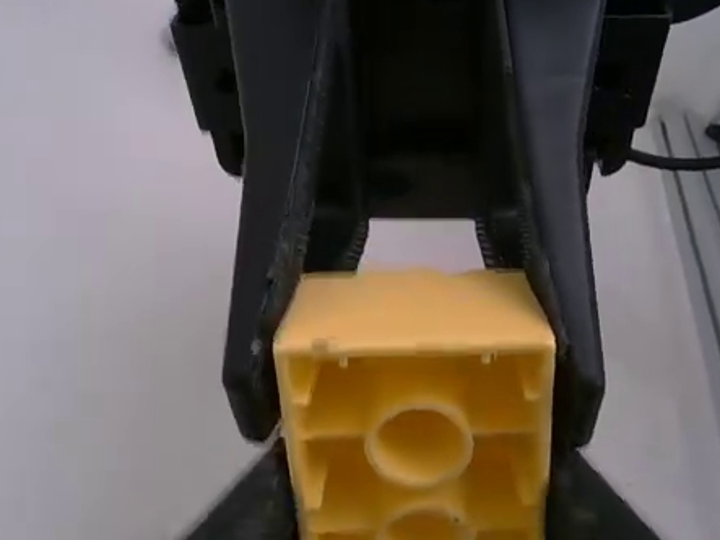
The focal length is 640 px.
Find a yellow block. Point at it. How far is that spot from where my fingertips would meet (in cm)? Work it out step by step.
Where the fingertips would meet: pixel (407, 472), depth ≈ 9.5 cm
Yellow block: pixel (416, 373), depth ≈ 7.7 cm
Ahead = object depth - fingertip depth = 7.7 - 9.5 = -1.8 cm
Right of the fingertips ≈ 0.1 cm
Down from the fingertips ≈ -1.9 cm
Straight-line distance = √(ahead² + right² + down²) = √((-1.8)² + 0.1² + (-1.9)²) = 2.6 cm
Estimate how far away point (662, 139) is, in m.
0.75
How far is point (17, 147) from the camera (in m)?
0.36
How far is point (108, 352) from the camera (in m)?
0.29
